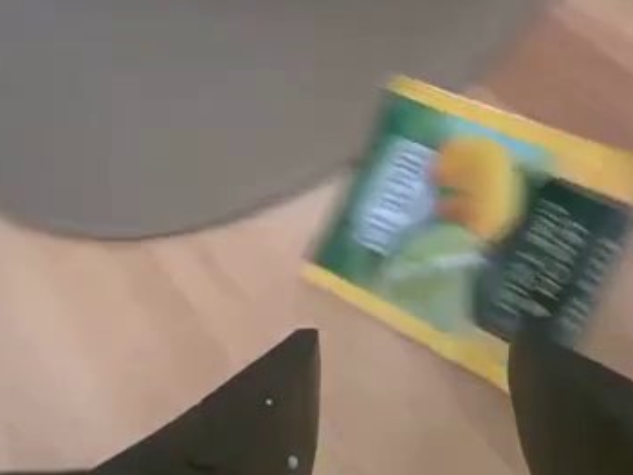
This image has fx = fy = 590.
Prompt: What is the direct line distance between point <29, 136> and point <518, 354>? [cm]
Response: ~22.1 cm.

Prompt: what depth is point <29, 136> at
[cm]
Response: ~24.9 cm.

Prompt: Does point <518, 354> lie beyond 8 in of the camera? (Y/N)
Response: N.

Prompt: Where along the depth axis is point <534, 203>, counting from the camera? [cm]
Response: ~14.8 cm.

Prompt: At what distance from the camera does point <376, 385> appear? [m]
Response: ~0.161 m.

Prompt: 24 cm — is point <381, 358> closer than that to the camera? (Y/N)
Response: Y.

